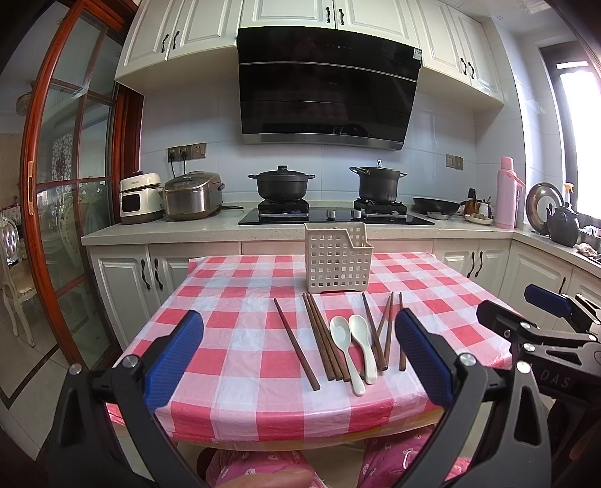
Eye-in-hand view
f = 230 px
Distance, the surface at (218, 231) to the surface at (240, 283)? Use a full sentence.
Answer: From the surface at (218, 231) to the surface at (240, 283) it is 261 millimeters.
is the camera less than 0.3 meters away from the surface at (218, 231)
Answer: No
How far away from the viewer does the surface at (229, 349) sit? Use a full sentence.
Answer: The surface at (229, 349) sits 331 millimeters from the camera.
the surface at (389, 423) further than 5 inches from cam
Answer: Yes
